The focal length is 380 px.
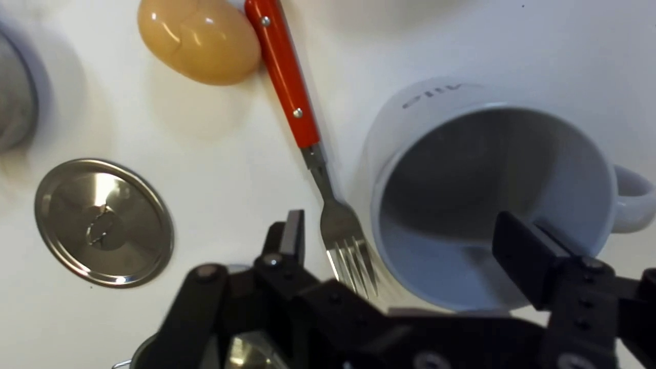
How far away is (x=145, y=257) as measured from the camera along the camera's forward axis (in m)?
0.269

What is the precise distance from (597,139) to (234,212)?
0.738 feet

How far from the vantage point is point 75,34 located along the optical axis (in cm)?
22.3

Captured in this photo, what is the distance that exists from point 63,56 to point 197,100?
0.278ft

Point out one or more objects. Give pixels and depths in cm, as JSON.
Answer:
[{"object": "fork", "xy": [341, 226], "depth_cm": 24.6}, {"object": "egg", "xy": [200, 41], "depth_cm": 18.1}]

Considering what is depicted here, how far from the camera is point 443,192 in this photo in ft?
0.748

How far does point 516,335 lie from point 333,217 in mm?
159

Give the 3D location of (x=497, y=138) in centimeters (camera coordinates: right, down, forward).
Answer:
(9.3, -2.6, 20.9)

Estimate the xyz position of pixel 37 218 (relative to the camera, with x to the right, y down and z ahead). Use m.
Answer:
(-0.207, 0.023, 0.267)

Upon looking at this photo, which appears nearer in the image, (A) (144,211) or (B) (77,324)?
(A) (144,211)

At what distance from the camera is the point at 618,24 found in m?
0.193

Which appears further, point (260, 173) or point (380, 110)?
point (260, 173)

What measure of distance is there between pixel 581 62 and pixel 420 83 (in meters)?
0.084

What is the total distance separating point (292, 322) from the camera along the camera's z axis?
0.104 m

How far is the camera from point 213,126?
0.234m

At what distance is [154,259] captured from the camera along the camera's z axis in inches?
10.60

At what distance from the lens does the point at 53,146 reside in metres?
0.250

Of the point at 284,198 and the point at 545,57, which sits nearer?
the point at 545,57
